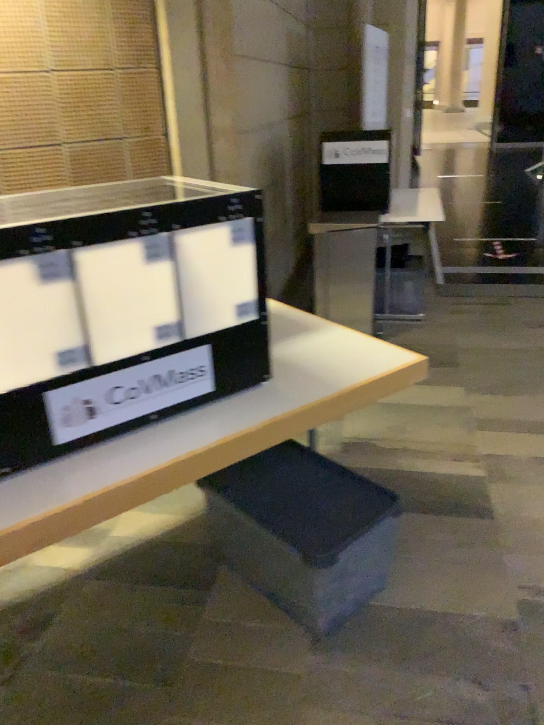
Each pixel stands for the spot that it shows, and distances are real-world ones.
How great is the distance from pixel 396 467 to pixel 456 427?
427mm

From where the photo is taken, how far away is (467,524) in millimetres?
2193

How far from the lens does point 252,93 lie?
397 cm

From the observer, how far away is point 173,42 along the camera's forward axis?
2.41m

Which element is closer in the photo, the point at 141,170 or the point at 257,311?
the point at 257,311

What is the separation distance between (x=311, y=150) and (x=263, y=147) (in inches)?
35.6

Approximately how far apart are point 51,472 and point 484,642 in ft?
4.24

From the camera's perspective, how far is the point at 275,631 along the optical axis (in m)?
1.80

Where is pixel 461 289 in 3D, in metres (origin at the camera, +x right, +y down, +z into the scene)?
(1.50, -0.52, 4.76)

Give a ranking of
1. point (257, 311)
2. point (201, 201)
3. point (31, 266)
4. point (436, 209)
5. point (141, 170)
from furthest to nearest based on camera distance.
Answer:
point (436, 209)
point (141, 170)
point (257, 311)
point (201, 201)
point (31, 266)

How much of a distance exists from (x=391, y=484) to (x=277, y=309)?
2.90 feet

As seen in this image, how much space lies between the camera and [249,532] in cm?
192

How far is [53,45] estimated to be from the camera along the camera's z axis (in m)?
2.16

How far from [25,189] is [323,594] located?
68.4 inches

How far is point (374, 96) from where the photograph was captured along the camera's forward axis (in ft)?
16.1

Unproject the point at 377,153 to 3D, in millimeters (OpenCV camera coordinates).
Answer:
(682, -1297, 3896)

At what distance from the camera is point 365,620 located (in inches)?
72.0

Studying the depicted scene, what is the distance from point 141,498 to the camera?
1.34 meters

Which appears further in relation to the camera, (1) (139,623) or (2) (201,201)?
(1) (139,623)

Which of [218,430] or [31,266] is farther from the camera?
[218,430]

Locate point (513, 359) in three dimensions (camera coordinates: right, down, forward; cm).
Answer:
(138, 3, 345)

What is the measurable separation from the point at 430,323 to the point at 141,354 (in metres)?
3.02

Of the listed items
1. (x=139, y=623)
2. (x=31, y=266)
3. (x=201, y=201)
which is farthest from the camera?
(x=139, y=623)
